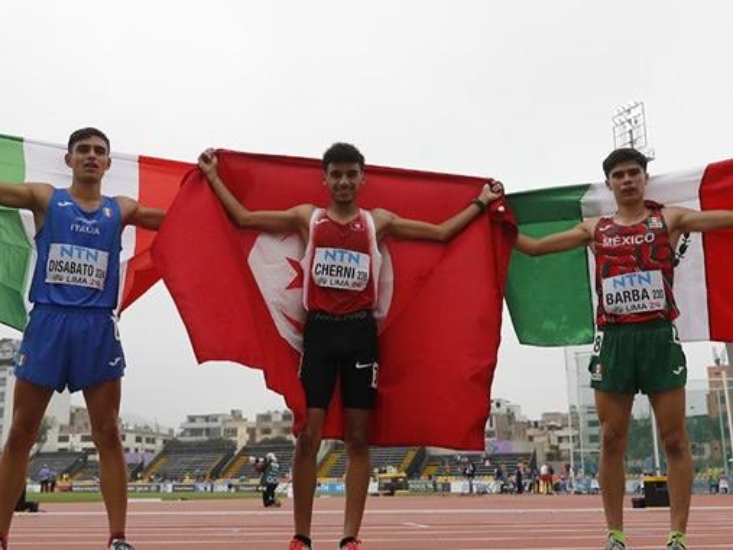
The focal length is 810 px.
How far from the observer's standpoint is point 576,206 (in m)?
5.78

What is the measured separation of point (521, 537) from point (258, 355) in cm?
356

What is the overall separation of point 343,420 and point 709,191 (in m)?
3.01

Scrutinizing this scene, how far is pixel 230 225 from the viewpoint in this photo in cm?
488

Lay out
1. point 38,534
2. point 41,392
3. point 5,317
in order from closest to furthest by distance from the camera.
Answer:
point 41,392, point 5,317, point 38,534

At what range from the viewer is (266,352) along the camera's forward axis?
15.3ft

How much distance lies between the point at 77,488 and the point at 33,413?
45.2 metres

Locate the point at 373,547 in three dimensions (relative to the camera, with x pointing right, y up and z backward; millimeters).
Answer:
(51, -1934, -5736)

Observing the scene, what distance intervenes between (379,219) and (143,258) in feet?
5.33

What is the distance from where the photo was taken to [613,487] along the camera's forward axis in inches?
180

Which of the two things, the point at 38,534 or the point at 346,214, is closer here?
the point at 346,214

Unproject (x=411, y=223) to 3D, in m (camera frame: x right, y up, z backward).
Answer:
(0.27, 0.31, -4.88)

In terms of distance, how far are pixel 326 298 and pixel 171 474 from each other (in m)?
60.9

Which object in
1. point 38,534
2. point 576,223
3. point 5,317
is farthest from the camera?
point 38,534

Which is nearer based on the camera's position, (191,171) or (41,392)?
(41,392)

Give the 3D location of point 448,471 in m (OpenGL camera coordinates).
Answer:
(5.07, -12.06, -49.85)

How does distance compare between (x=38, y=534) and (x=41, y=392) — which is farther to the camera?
(x=38, y=534)

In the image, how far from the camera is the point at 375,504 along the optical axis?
19.0 meters

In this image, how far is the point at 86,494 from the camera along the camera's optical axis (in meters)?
35.2

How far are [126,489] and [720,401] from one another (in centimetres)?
2326

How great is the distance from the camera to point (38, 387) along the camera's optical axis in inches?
158

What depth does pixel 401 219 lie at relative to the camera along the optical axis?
490 cm

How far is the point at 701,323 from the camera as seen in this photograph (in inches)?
215
